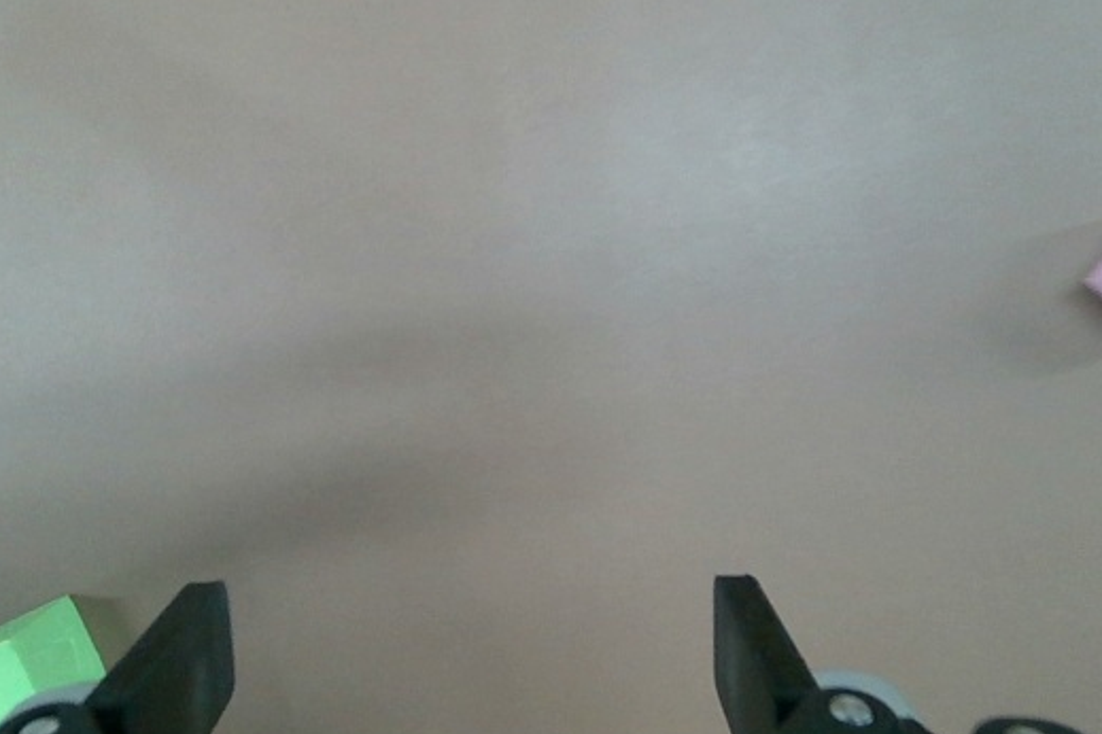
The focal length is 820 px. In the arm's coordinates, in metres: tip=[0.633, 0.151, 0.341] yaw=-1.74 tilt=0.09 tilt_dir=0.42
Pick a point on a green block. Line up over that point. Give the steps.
Green block: at (41, 652)
Going straight down, the gripper lands at: (536, 365)
Error right in the image ~ -0.286 m
Error up in the image ~ -0.158 m
Image right, in the arm's axes = (cos(yaw), sin(yaw)) = (cos(-1.74), sin(-1.74)) = (-0.168, -0.986)
Image up, in the arm's axes = (-sin(yaw), cos(yaw)) = (0.986, -0.168)
Move = error right * image right + error up * image up = -0.286 * (-0.168, -0.986) + (-0.158) * (0.986, -0.168) = (-0.108, 0.309) m
Target = tip + move = (0.633, 0.151) + (-0.108, 0.309) = (0.525, 0.460) m
Length of the move = sqrt((-0.108)**2 + 0.309**2) = 0.327 m
Lined up already (within 0.02 m)? 0.327 >= 0.02, so no
